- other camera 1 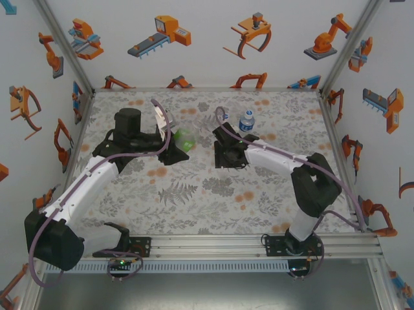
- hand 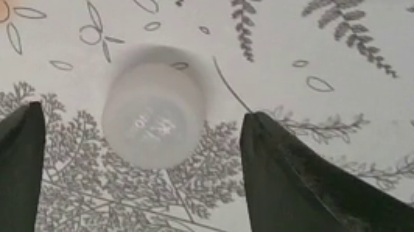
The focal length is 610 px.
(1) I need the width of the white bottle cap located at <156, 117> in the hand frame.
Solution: About 0.032 m
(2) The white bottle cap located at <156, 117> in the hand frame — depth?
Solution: About 0.189 m
